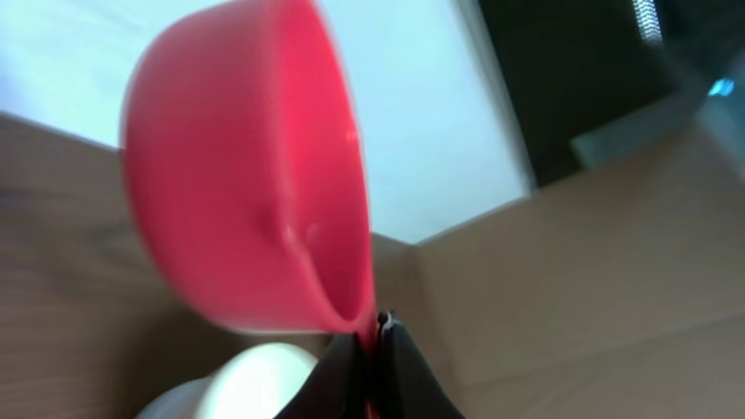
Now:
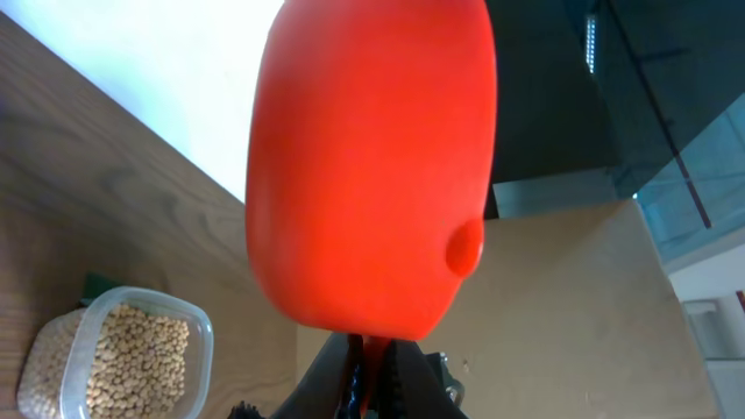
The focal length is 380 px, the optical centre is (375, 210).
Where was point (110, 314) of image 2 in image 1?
hidden
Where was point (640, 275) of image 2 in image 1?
[724, 187]
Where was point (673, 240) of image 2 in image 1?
out of view
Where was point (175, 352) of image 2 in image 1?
hidden
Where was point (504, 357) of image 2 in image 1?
[616, 289]
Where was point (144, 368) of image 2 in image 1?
hidden
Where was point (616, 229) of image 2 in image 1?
[689, 153]
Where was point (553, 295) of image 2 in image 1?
[644, 226]
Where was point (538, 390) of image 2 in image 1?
[653, 308]
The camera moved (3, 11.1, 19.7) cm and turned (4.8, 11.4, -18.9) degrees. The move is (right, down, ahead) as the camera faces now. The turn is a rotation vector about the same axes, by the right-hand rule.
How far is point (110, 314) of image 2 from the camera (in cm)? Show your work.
In image 1: hidden, so can't triangulate
Depth ≈ 31.7 cm
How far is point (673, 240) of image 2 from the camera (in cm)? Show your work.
In image 1: out of view, so can't triangulate
Depth ≈ 245.3 cm
